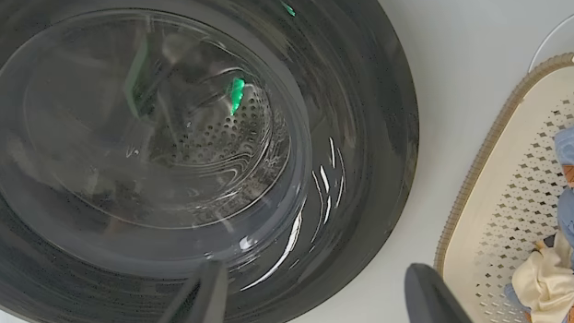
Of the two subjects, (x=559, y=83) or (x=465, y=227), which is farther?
(x=465, y=227)

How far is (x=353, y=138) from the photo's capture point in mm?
405

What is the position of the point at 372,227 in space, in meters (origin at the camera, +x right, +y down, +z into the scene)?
(0.088, 0.067, 0.466)

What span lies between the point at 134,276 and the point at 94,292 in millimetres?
45

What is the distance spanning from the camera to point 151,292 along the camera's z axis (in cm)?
51.6

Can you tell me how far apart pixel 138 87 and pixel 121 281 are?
0.217 m

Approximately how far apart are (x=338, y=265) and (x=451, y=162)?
162 millimetres

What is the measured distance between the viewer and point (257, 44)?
0.395 metres

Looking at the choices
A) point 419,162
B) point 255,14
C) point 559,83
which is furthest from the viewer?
point 419,162

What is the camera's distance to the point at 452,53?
1.369 feet

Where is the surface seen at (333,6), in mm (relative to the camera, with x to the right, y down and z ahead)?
(34, -110, 339)

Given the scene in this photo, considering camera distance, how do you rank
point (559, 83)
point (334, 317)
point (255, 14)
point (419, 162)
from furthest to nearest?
point (334, 317) → point (419, 162) → point (559, 83) → point (255, 14)

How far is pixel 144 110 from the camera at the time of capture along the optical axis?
458 millimetres

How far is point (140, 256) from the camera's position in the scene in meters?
0.514

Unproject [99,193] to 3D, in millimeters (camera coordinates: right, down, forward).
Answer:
(-199, 34, 496)

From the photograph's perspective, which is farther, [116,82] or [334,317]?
[334,317]

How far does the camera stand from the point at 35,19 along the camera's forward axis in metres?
0.365

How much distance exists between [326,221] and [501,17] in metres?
0.244

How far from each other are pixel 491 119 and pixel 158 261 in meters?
0.385

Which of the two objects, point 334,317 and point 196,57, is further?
point 334,317

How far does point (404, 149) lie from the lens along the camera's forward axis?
1.358 feet

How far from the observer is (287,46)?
1.235ft

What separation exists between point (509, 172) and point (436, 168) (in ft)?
0.249
